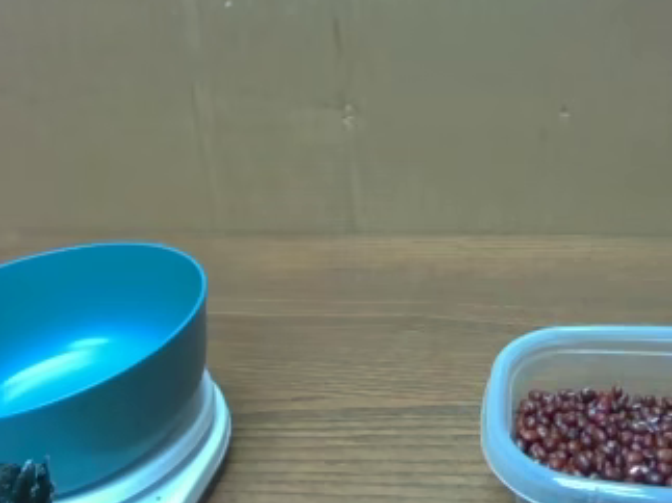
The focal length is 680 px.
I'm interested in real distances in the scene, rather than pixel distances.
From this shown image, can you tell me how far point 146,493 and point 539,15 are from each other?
450 millimetres

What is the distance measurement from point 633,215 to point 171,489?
0.446 m

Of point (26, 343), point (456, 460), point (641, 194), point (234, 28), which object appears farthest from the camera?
point (234, 28)

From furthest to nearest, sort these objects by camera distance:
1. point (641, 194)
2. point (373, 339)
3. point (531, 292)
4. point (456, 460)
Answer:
point (641, 194) > point (531, 292) > point (373, 339) > point (456, 460)

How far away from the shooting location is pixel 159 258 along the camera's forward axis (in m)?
0.402

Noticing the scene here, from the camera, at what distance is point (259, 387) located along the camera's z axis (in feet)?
1.457

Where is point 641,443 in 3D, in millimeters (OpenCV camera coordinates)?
(134, 84, 284)

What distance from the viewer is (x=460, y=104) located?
582 millimetres

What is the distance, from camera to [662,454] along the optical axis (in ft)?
0.910

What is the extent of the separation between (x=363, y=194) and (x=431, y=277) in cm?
12.6

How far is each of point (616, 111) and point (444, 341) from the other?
254mm

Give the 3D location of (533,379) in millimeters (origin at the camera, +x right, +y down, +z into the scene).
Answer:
(98, 63, 325)

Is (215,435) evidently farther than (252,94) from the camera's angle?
No

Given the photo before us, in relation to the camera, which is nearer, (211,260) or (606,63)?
(606,63)

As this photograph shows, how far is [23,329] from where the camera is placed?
40.9cm

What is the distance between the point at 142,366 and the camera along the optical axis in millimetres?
298

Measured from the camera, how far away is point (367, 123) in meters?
0.613

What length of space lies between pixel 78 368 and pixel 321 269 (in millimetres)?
241

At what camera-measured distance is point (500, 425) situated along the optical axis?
276mm

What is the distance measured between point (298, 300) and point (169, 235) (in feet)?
0.729

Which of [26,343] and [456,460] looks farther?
[26,343]

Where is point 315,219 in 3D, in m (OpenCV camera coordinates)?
(-0.019, -0.032, 0.665)

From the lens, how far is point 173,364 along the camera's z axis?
317 mm
